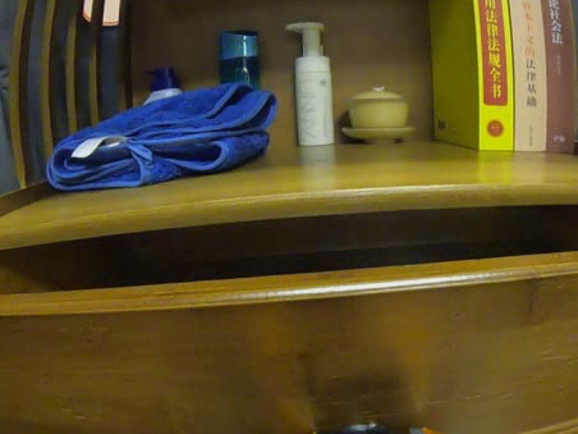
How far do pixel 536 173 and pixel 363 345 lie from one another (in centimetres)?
21.8

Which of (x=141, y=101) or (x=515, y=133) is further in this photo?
(x=141, y=101)

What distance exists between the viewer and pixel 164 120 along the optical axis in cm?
34.2

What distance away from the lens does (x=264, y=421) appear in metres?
0.129

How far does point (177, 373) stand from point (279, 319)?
0.139ft

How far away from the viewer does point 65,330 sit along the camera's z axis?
12.6 cm

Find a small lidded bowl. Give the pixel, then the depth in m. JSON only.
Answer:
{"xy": [379, 114], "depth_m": 0.483}

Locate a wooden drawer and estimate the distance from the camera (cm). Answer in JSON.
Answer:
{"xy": [333, 365], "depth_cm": 12.3}

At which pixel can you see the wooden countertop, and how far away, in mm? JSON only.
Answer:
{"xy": [358, 186], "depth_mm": 233}

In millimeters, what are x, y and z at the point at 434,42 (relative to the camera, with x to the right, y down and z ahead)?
(182, -282, 508)

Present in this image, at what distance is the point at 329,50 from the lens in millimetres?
538

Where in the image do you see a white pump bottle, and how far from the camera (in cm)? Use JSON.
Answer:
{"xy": [311, 85], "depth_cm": 51.3}

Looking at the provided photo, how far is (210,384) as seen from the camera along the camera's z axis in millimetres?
127

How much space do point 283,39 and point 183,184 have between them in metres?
0.354

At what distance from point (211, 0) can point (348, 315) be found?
0.585 metres

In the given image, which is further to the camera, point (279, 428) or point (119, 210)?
point (119, 210)

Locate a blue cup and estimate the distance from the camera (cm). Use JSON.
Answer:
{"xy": [239, 56], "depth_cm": 50.4}

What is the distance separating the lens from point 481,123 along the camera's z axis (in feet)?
1.291

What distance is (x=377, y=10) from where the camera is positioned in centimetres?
51.8

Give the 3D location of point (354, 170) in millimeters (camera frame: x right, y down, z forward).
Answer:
(44, -37, 286)

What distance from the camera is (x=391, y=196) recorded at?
22.1 cm

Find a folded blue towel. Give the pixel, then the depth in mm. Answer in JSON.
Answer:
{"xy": [168, 136], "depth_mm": 323}

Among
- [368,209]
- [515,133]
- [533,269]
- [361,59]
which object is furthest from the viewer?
[361,59]
